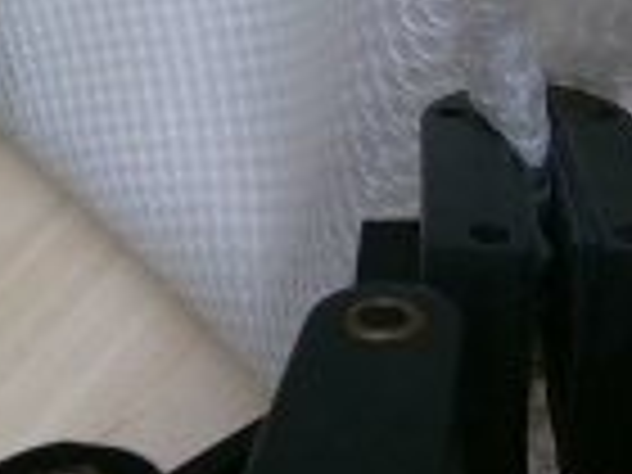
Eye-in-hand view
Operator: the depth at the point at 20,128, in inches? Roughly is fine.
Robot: 8 in.
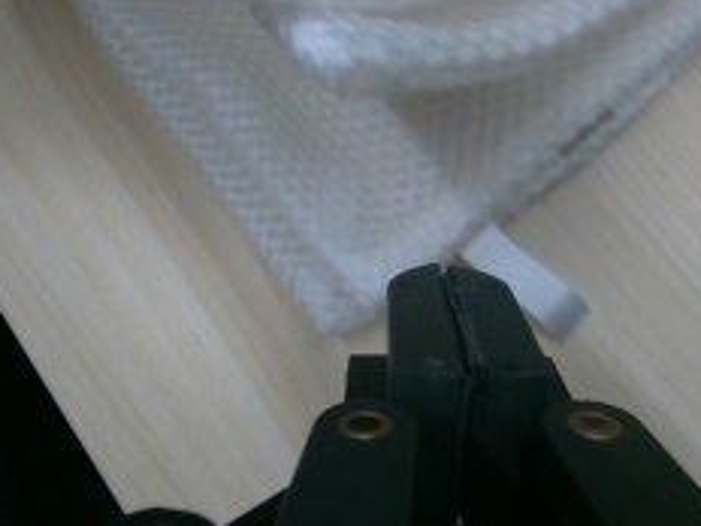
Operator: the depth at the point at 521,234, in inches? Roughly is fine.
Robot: 6 in.
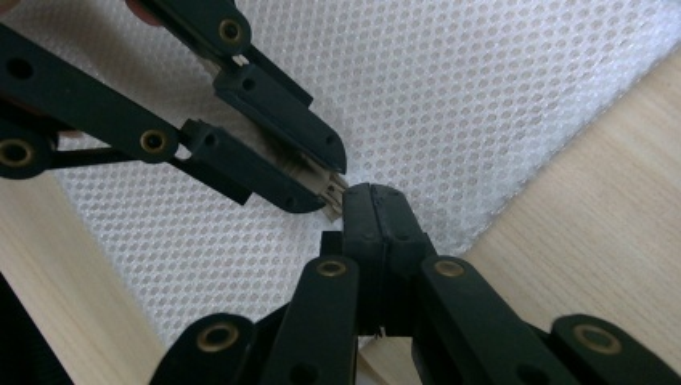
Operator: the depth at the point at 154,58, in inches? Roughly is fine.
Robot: 5 in.
